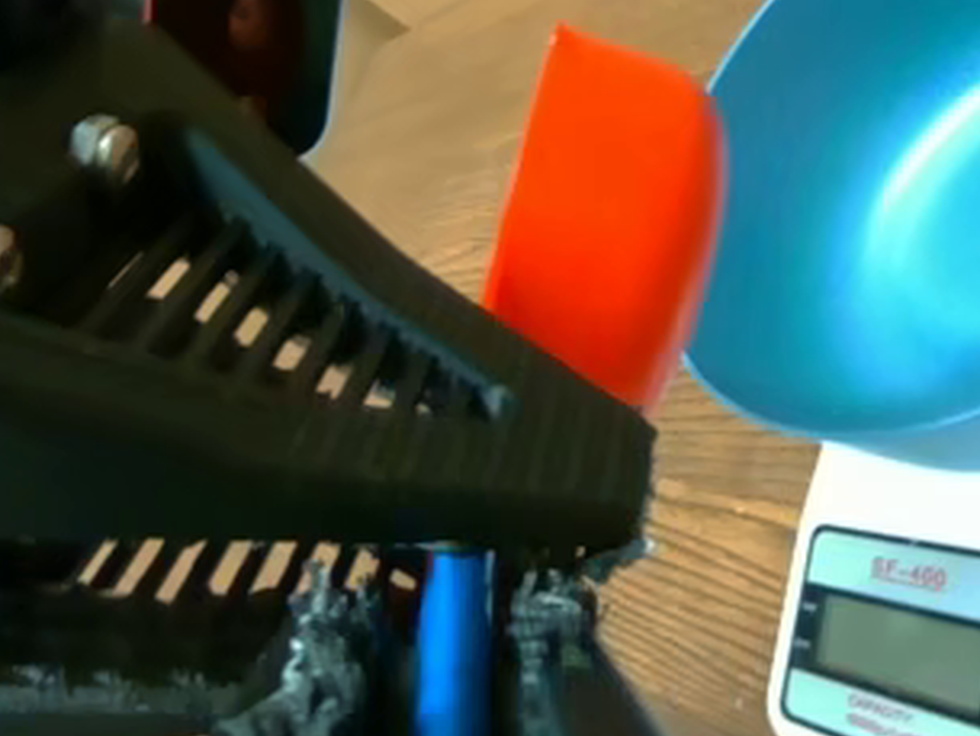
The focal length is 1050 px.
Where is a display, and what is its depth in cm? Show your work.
Position in the image: (904, 650)
Edges: (894, 693), (914, 612)
Size in pixels = sqrt((914 - 894)**2 + (693 - 612)**2) = 83 px
Real size ~ 2.1 cm
Depth = focal length * real size / size in pixels = 1050 * 2.1 / 83 = 26.6 cm
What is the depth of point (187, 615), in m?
0.102
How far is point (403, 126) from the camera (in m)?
0.855
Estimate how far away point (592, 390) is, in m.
0.101
